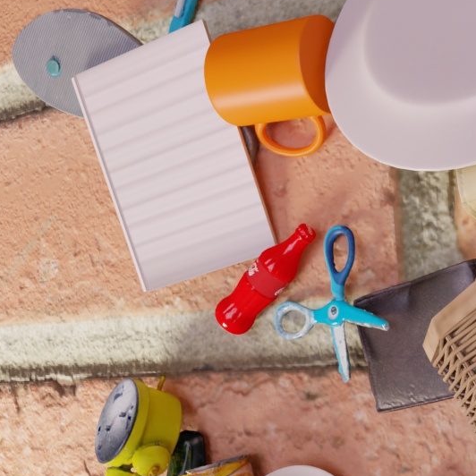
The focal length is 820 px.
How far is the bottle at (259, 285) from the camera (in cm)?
71.7
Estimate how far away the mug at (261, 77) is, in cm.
68.8
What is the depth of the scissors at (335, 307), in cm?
68.3
